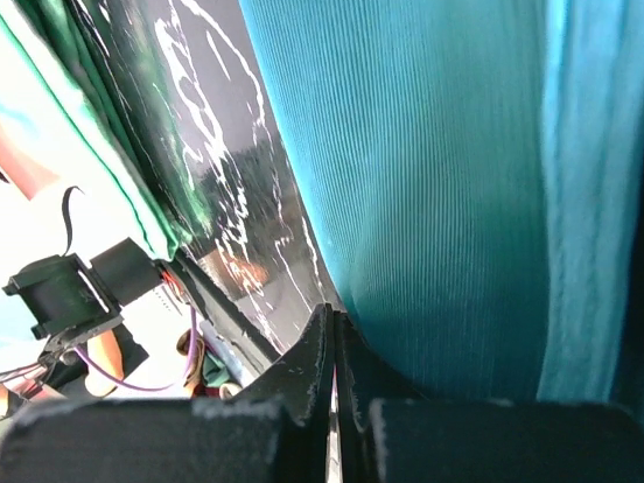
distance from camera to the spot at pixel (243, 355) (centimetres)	42.4
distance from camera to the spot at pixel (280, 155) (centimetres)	11.9
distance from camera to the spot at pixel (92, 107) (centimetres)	24.0
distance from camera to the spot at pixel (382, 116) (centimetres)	7.8
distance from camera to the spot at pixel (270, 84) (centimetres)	9.8
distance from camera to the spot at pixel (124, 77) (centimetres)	21.0
